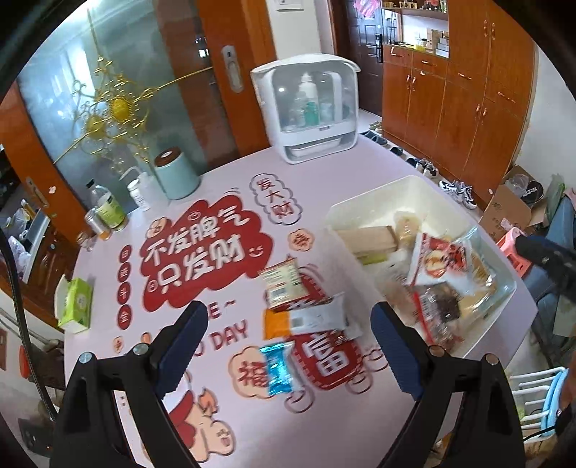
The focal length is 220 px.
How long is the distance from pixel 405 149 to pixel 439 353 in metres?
2.21

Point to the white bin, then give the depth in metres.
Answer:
(378,191), 0.370 metres

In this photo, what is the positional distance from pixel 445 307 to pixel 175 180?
658mm

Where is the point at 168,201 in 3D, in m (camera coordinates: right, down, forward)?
(-0.345, -0.123, 0.575)

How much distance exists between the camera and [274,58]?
46.5 cm

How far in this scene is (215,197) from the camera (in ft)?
1.81

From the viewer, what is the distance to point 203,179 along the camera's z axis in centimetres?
62.0

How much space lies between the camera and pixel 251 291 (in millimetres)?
375

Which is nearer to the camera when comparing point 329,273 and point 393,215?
point 329,273

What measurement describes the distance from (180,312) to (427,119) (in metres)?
2.04

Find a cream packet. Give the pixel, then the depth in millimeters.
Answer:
(283, 284), 359 millimeters

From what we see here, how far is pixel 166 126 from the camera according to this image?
519 millimetres

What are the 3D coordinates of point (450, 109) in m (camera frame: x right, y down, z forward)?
(1.230, -1.005, 1.076)

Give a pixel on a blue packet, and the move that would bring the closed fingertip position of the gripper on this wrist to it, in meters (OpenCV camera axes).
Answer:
(277, 367), offset (-0.012, 0.143, 0.152)

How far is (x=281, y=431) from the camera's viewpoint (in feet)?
0.75

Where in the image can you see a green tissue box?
(77, 302)

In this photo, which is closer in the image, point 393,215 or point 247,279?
point 247,279

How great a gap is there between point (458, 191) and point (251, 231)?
1.64 m

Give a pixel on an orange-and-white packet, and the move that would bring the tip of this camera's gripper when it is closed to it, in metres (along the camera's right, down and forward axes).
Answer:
(306, 320), offset (0.029, 0.076, 0.173)

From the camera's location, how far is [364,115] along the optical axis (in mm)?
2369

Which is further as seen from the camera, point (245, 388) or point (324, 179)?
point (324, 179)

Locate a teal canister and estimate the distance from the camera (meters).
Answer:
(176,176), 0.524 meters

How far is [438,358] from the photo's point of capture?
0.06 metres
